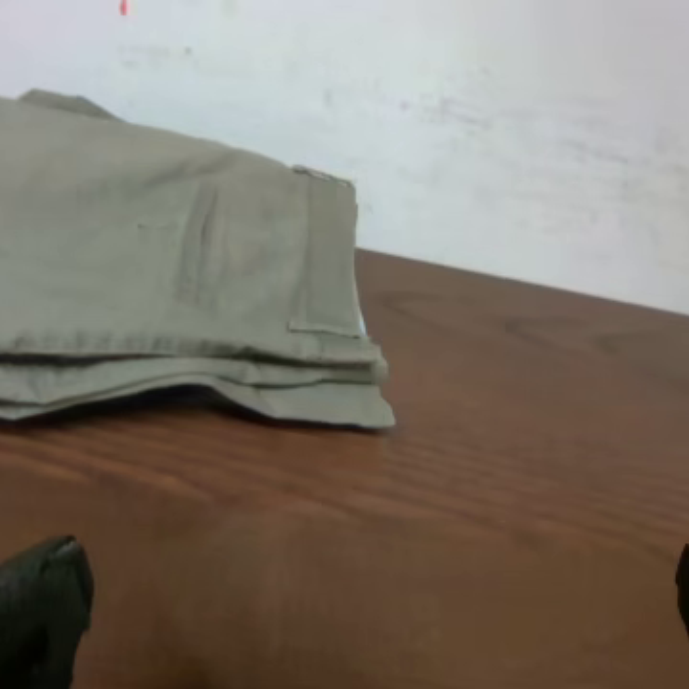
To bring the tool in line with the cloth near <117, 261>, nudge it left.
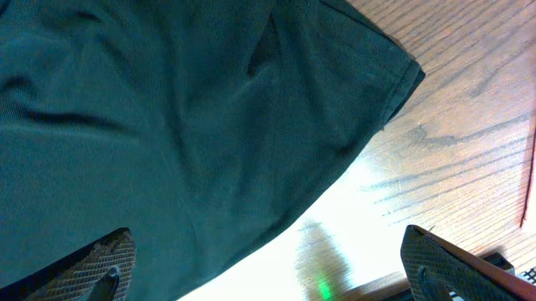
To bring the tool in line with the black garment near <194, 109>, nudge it left.
